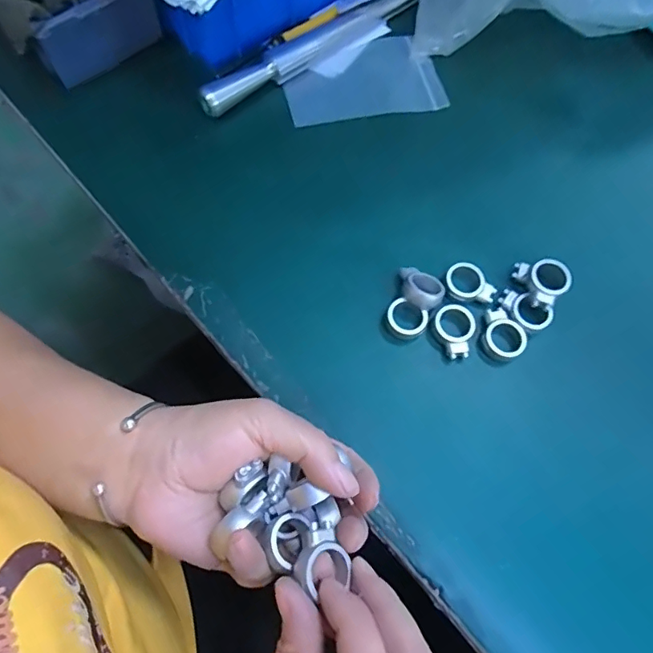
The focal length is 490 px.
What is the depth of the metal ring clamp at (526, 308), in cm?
31.2
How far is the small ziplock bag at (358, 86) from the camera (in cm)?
38.9
